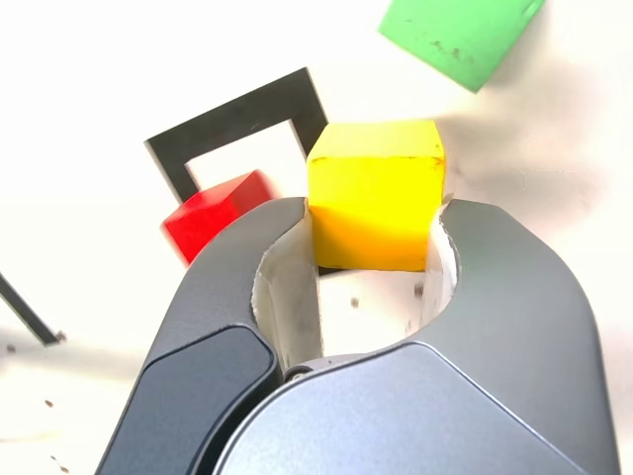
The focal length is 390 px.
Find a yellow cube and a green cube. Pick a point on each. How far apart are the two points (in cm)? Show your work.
Yellow cube: at (374, 203), depth ≈ 10.8 cm
Green cube: at (460, 35), depth ≈ 11.9 cm
Gap across the image ≈ 6.0 cm
Depth gap = 11.9 - 10.8 = 1.1 cm
Distance = sqrt(gap across the image^2 + depth gap^2) = sqrt(6.0^2 + 1.1^2) = 6.1 cm
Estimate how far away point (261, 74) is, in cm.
17.6
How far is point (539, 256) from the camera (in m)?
0.079
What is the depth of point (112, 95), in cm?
19.6
